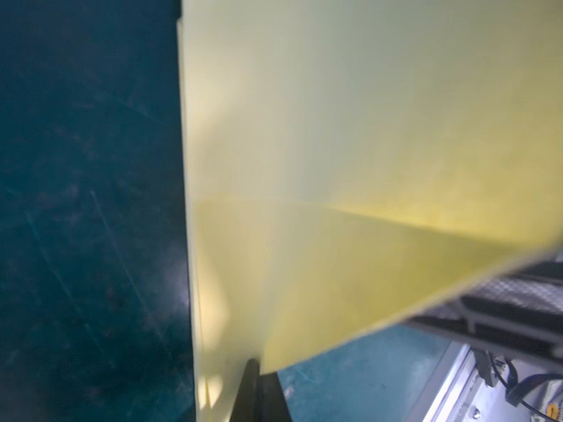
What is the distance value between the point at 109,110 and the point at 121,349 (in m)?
0.069

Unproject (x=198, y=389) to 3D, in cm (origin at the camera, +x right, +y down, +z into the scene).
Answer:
(-3.2, 6.4, 8.6)

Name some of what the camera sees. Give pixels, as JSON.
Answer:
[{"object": "paper", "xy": [363, 146]}]

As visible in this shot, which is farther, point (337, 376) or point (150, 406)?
point (337, 376)

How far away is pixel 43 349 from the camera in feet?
0.193

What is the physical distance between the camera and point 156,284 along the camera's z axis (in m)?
0.075

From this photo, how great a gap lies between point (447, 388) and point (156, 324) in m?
0.245

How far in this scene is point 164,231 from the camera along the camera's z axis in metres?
0.075

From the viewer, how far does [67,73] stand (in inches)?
2.29

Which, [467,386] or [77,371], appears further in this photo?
[467,386]

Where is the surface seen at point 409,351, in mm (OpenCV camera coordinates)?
(88, 92, 171)

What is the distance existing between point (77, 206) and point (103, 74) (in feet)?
0.116

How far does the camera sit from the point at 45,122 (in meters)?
0.056

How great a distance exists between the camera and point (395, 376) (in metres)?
0.163

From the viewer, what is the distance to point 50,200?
0.189ft

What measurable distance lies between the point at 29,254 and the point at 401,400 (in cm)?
21.9

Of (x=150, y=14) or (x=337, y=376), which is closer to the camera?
(x=150, y=14)

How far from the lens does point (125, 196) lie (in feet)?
0.221
